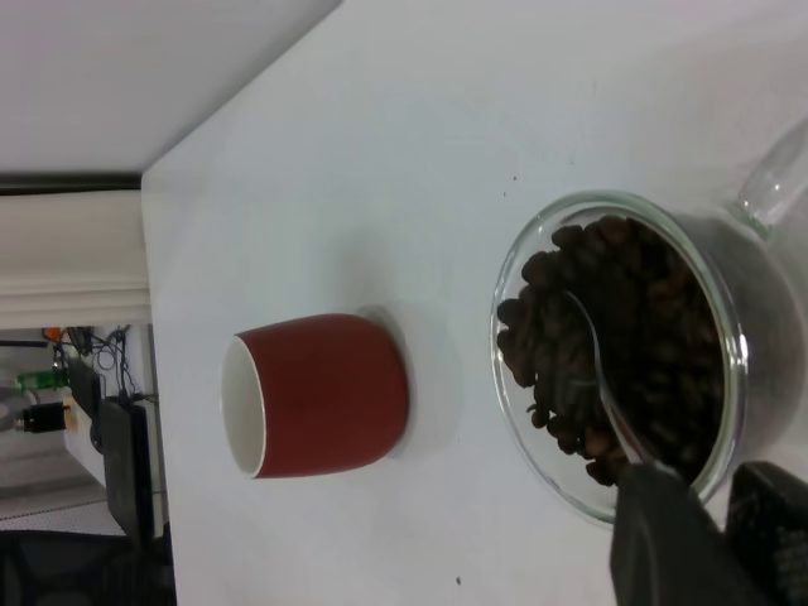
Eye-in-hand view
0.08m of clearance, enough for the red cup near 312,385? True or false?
false
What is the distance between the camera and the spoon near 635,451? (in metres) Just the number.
0.202
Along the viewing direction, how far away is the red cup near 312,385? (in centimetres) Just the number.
40.2
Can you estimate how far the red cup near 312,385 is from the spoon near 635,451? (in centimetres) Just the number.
22.7
